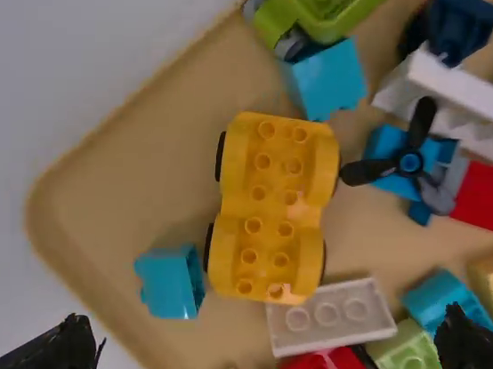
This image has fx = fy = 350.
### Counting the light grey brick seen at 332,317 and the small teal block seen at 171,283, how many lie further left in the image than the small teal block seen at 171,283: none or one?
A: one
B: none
B

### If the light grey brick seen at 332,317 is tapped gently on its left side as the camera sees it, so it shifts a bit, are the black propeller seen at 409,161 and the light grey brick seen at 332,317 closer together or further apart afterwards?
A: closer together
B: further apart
A

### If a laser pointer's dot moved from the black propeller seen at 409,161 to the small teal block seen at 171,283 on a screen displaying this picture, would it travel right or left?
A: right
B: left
B

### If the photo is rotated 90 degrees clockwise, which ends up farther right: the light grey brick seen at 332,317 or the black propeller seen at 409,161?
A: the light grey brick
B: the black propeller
B

